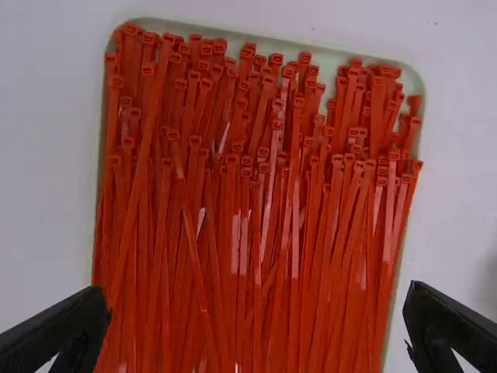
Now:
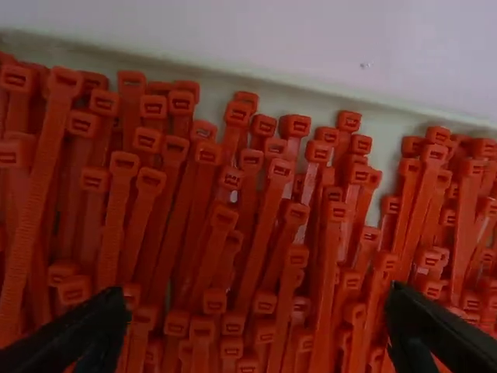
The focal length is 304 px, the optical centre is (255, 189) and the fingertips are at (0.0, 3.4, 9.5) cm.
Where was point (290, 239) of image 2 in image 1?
[275, 116]
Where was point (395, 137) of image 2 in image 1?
[334, 66]
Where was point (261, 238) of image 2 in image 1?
[259, 115]
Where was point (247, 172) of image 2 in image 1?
[252, 83]
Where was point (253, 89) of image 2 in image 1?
[254, 41]
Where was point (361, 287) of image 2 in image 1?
[317, 147]
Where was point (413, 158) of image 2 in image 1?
[342, 77]
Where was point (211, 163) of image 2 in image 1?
[234, 76]
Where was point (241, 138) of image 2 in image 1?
[248, 66]
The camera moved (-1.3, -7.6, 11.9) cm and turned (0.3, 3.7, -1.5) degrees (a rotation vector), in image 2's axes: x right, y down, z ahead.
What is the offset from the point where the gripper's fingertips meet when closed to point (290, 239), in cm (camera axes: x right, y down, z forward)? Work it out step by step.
Match in image 1: (275, 116)
Lens distortion: small
Without the rotation = (275, 116) rotated by (-0.3, -3.7, 1.5) degrees = (257, 118)
Parallax in y = 118 − 239 = -121 px
Pixels from centre = 118 − 189 = -71 px
Depth = (focal length × move down − pixels from centre × move ahead) ÷ parallax = (304 × (-7.6) − (-71) × 11.9) ÷ (-121) = (-2310.4 − (-844.9)) ÷ (-121) = -1465.5 ÷ (-121) = 12.1 cm
Right of the camera = (x − centre x) × depth ÷ focal length = (290 − 255) × 12.1 ÷ 304 = 1.4 cm
Down from the camera = (y − centre y) × depth ÷ focal length = (239 − 189) × 12.1 ÷ 304 = 2.0 cm
Offset = (right, down, depth) − fingertips = (1.4, 2.0, 12.1) − (0.0, 3.4, 9.5) = (1.4, -1.4, 2.6) cm
Is that point where the fingertips would close? no
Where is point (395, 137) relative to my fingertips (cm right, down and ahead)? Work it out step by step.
Match in image 1: (334, 66)
Lens distortion: small
Without the rotation = (334, 66) rotated by (-0.3, -3.7, 1.5) degrees = (316, 71)
Parallax in x = 316 − 395 = -79 px
Pixels from centre = 316 − 255 = 61 px
Depth = (focal length × move right − pixels from centre × move ahead) ÷ parallax = (304 × (-1.3) − 61 × 11.9) ÷ (-79) = (-395.2 − 725.9) ÷ (-79) = -1121.1 ÷ (-79) = 14.2 cm
Right of the camera = (x − centre x) × depth ÷ focal length = (395 − 255) × 14.2 ÷ 304 = 6.5 cm
Down from the camera = (y − centre y) × depth ÷ focal length = (137 − 189) × 14.2 ÷ 304 = -2.4 cm
Offset = (right, down, depth) − fingertips = (6.5, -2.4, 14.2) − (0.0, 3.4, 9.5) = (6.5, -5.8, 4.7) cm
Is that point where the fingertips would close? no
